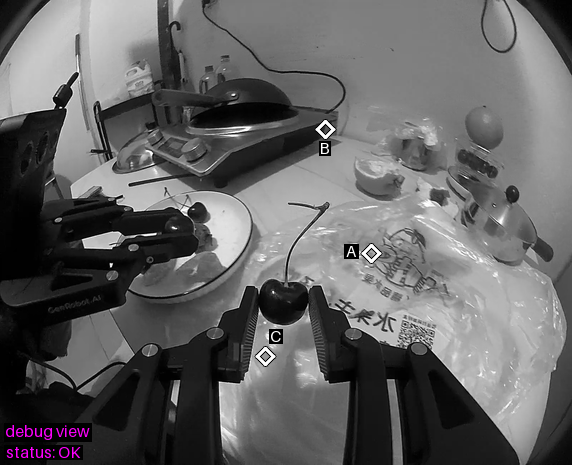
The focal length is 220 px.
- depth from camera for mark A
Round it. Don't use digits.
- Nine inches
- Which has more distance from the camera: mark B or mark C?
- Mark B
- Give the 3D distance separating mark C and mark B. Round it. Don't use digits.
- Twenty-five inches
